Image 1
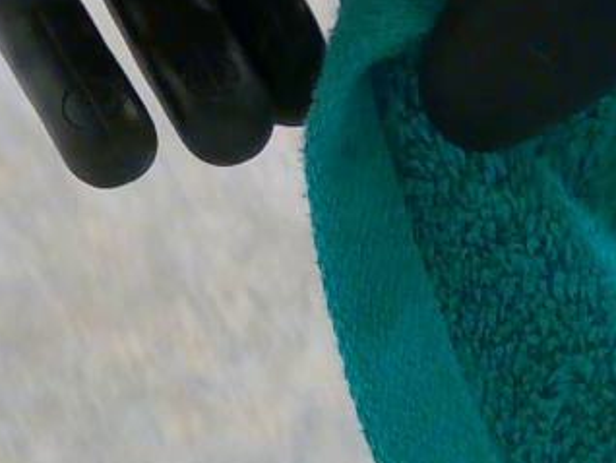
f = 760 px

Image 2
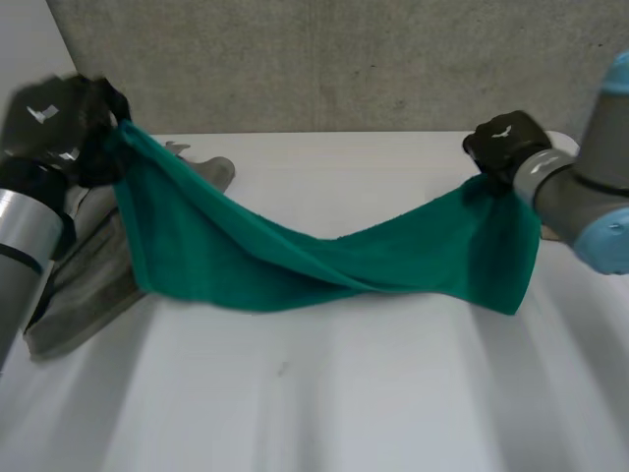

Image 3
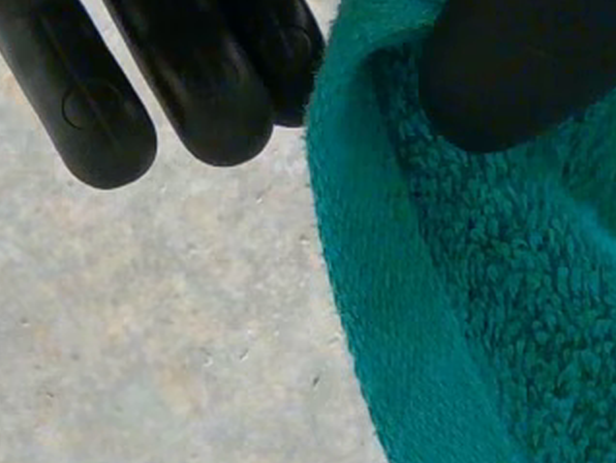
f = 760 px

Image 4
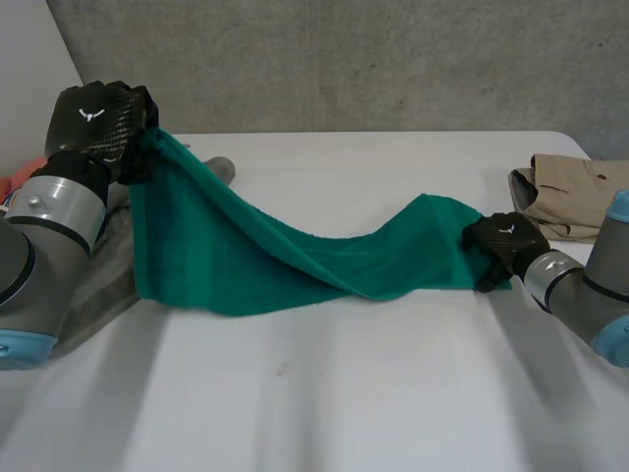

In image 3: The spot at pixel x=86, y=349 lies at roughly 63 centimeters from the camera.
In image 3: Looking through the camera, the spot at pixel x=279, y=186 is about 65 centimeters away.
